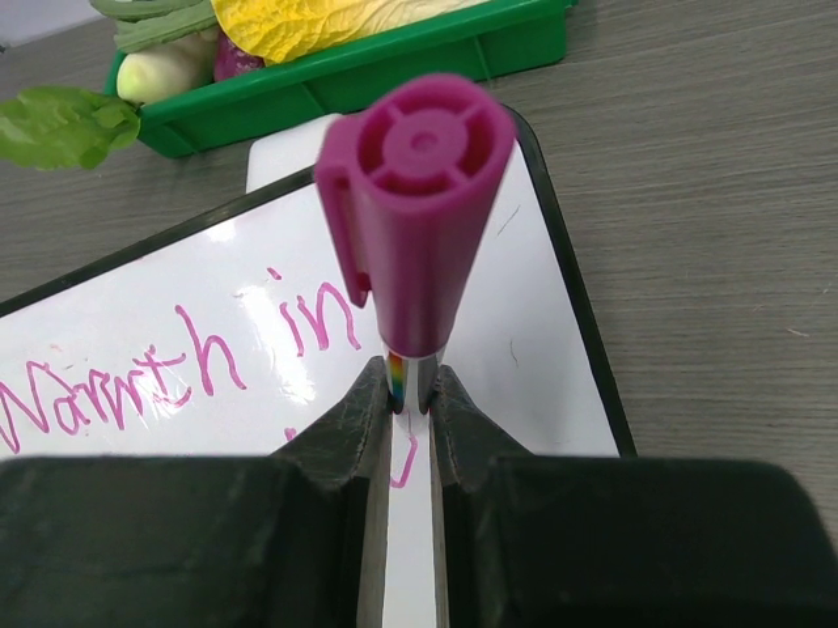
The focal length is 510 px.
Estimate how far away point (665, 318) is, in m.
0.255
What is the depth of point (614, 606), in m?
0.029
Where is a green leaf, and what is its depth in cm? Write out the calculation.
Pixel: (54, 127)
Opposite edges: (70, 88), (70, 166)
Size in pixels = 166 - 88 = 78 px
Physical size ≈ 5.6 cm
Depth = focal length * physical size / size in pixels = 510 * 5.6 / 78 = 36.6 cm
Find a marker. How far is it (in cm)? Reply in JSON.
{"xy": [409, 170], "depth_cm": 4.6}
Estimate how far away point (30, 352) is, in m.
0.219
